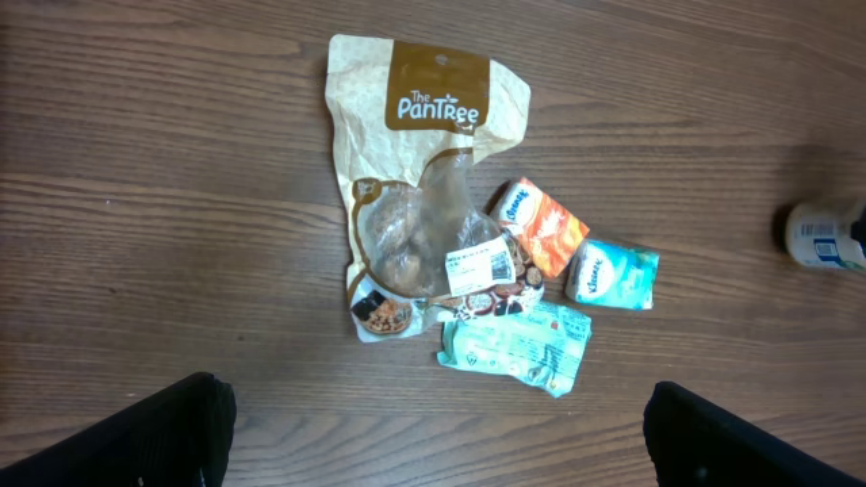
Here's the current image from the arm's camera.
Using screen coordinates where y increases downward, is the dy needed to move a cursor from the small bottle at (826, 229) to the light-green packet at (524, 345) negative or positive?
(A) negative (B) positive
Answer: B
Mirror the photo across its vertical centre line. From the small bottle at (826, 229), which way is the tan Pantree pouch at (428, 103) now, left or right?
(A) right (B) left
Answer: A
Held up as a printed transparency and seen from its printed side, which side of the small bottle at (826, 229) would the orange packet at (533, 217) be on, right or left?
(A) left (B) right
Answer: A
